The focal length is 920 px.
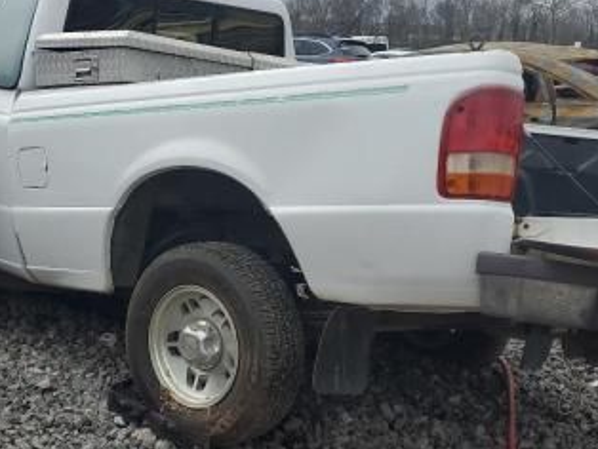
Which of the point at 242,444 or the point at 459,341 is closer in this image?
the point at 242,444

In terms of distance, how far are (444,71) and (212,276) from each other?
3.87 ft

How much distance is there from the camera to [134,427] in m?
3.79

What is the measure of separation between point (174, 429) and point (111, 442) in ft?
0.85

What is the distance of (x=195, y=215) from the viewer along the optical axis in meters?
4.05

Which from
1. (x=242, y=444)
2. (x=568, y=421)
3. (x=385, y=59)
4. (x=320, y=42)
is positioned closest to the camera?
(x=385, y=59)

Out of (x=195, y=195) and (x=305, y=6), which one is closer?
(x=195, y=195)

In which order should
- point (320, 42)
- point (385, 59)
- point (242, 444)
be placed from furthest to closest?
point (320, 42) > point (242, 444) > point (385, 59)

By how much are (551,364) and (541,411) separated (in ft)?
2.31

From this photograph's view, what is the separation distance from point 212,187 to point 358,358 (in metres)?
0.94

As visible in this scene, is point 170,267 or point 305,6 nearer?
point 170,267

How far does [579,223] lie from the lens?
3.19m

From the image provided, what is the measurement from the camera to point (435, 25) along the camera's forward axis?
49.8 m

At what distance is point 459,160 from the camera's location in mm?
2963

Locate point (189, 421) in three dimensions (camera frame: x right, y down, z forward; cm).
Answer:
(-43, 77, 360)

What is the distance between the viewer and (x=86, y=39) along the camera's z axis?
4.13 m

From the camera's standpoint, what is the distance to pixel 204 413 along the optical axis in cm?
357

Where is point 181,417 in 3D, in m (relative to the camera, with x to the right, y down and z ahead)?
(-0.46, 0.76, 3.63)

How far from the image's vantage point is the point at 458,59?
9.74ft

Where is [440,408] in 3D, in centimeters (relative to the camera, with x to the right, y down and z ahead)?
(63, 82, 424)

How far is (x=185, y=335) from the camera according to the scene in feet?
12.1

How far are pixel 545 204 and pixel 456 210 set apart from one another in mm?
796

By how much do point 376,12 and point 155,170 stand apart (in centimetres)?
5202
